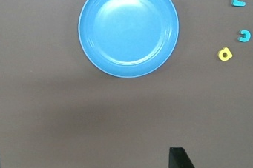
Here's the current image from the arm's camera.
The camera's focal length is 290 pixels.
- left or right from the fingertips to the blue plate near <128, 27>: right
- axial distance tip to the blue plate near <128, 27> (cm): 42.8
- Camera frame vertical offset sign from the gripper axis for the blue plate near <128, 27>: up
